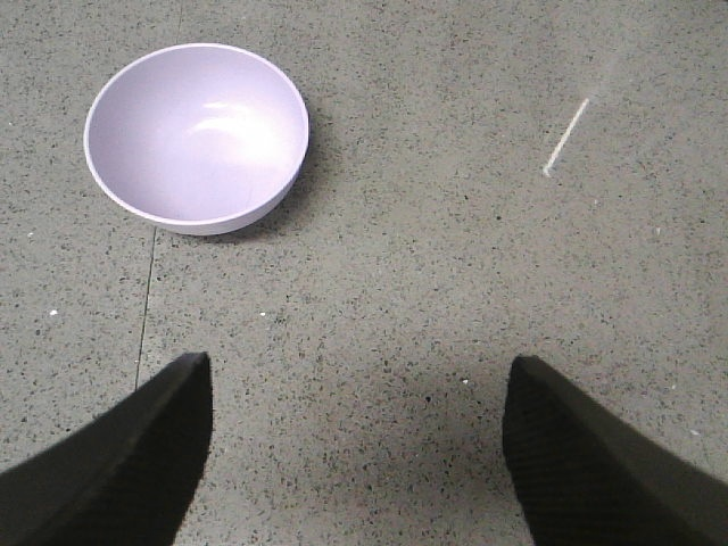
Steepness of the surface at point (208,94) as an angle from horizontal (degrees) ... 58
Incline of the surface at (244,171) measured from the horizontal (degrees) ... 7
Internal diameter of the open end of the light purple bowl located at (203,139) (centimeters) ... 12.6
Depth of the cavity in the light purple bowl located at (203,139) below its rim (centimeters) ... 4.8
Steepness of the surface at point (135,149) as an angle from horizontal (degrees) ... 52
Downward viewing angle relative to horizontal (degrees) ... 67
